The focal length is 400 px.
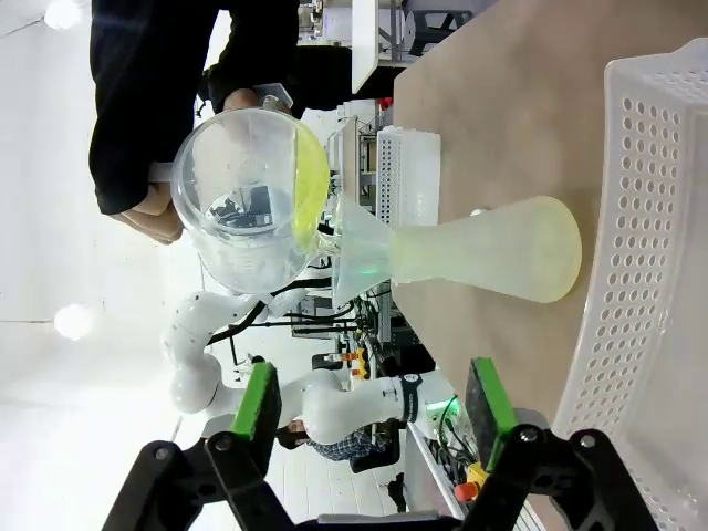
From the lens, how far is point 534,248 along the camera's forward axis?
0.324m

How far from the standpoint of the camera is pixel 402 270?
33.3cm

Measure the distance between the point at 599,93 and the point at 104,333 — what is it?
5098 millimetres

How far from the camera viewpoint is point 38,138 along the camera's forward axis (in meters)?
3.341

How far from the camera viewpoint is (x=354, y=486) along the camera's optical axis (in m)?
2.908

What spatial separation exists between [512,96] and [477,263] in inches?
9.36

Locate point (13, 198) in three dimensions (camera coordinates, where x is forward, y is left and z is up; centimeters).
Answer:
(338.7, 403.6, 86.2)

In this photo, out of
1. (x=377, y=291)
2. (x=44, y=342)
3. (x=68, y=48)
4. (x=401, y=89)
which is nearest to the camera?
(x=401, y=89)

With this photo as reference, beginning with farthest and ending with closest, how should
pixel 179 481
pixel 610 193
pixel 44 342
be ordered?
pixel 44 342 → pixel 610 193 → pixel 179 481

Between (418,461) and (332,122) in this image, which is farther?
(332,122)

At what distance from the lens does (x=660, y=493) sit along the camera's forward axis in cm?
20.3

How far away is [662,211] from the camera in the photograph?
0.204 metres

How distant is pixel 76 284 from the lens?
3.900 metres

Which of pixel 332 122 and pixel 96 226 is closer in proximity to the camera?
pixel 96 226

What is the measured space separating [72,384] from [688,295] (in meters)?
5.072

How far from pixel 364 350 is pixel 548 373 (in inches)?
72.06

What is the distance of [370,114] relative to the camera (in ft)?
15.979

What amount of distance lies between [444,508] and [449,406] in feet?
0.995

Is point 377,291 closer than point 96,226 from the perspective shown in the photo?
Yes

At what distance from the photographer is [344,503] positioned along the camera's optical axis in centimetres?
275.5

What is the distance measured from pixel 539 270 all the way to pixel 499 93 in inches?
10.09

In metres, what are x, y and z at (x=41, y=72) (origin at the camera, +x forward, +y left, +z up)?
(3.131, 3.639, 2.301)

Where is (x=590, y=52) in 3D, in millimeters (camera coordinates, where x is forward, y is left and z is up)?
(275, -208, 196)
